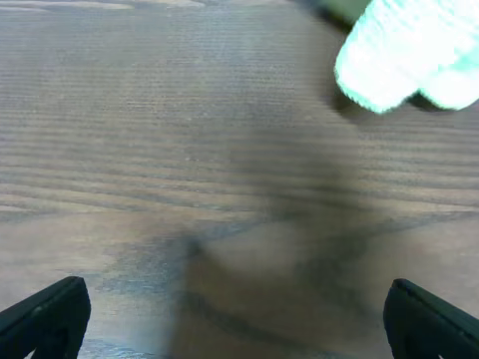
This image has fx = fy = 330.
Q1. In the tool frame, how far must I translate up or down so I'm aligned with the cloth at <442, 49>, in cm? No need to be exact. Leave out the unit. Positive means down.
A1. -6

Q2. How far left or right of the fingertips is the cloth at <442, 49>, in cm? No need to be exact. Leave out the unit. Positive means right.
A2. 9

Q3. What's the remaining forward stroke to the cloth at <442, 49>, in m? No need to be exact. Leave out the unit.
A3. 0.08

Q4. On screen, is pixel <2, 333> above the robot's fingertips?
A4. no

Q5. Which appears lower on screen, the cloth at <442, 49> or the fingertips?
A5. the fingertips

